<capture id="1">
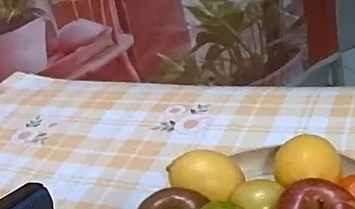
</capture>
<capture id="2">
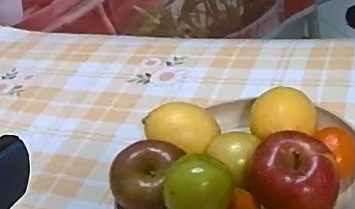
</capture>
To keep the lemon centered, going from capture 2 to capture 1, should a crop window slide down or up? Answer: Down.
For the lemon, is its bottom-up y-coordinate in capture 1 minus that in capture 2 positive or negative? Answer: Negative.
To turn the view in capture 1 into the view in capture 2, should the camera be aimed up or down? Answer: Down.
